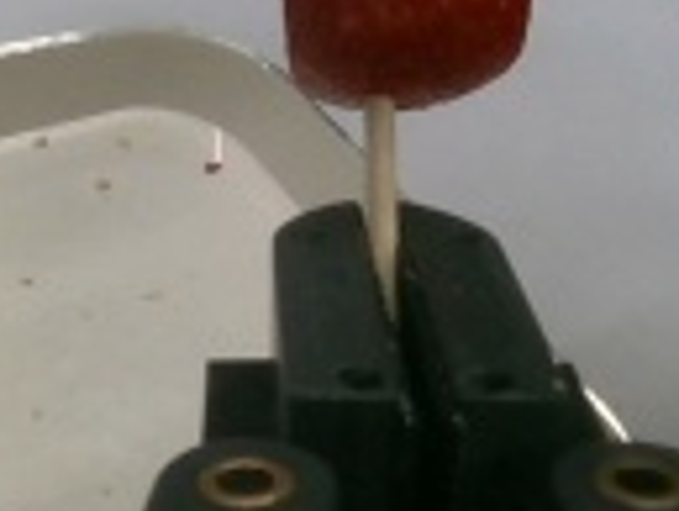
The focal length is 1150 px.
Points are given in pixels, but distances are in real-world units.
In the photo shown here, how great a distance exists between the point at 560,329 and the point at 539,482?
17.7 cm

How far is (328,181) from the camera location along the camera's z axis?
239 millimetres

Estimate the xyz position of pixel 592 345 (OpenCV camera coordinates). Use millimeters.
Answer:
(53, 19, 249)

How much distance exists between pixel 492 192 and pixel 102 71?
0.318ft

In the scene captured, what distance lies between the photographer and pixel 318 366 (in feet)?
0.27

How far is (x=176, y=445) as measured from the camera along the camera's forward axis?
0.19m

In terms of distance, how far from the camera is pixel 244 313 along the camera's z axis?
0.22m

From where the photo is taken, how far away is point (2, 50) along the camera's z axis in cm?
22.0

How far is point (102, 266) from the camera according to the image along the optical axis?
0.21 meters

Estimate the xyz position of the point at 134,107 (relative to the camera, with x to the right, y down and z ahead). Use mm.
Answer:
(-45, -32, 247)

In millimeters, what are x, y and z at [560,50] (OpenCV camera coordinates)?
(63, -59, 333)

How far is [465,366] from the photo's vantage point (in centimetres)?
8.0

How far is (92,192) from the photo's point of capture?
226mm

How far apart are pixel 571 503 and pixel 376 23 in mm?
40

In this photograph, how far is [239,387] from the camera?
0.288ft
